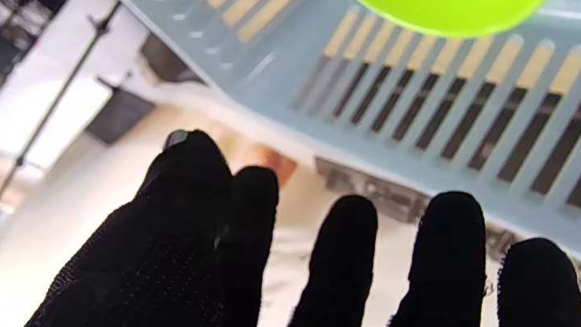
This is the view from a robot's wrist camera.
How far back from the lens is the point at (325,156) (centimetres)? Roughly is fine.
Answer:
Roughly 68 cm
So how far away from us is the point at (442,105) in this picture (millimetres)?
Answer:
Roughly 345 mm
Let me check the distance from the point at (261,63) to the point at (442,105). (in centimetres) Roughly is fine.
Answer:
Roughly 16 cm
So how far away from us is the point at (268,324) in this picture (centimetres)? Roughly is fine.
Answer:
Roughly 57 cm
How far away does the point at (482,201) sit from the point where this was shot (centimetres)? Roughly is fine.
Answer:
Roughly 28 cm
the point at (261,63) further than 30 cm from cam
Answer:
Yep
